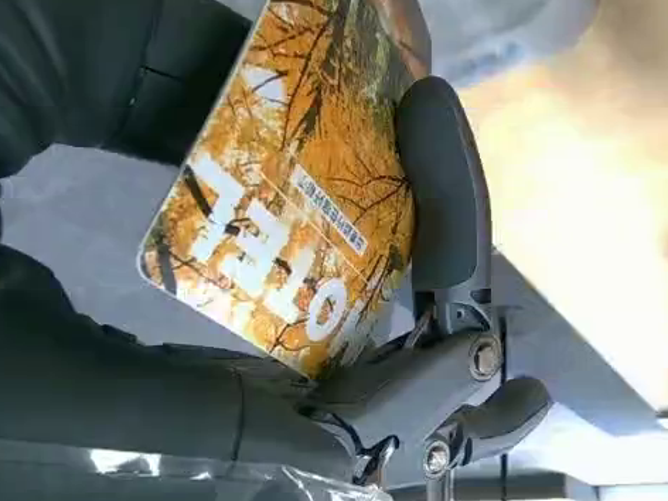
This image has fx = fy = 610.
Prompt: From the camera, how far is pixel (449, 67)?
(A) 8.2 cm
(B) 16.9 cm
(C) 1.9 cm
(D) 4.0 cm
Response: B

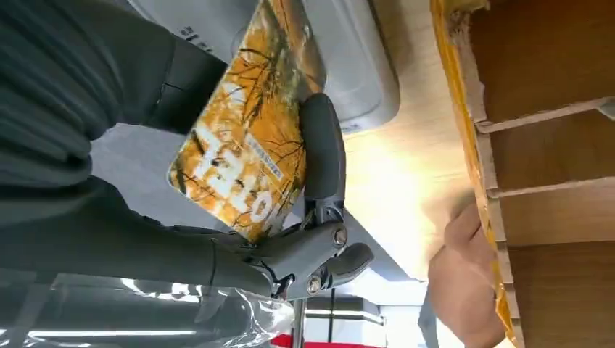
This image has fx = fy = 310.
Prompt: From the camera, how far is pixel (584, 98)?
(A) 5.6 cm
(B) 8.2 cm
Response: B

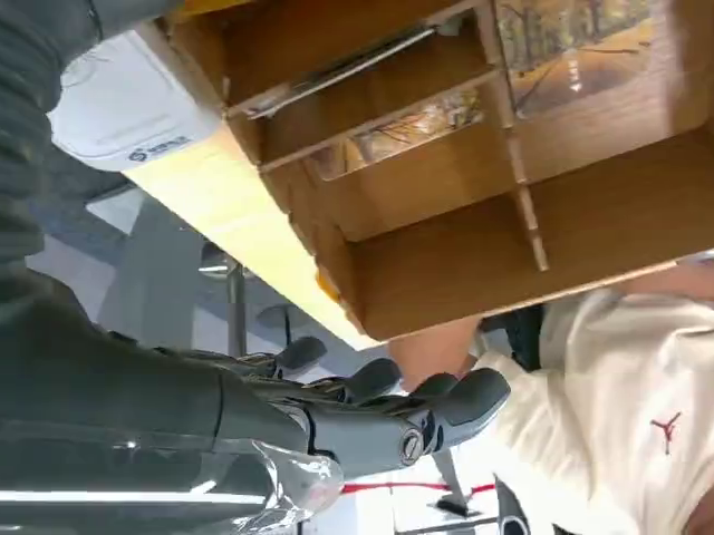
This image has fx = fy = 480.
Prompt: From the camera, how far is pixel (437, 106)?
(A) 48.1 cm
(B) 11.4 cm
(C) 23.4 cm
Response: C

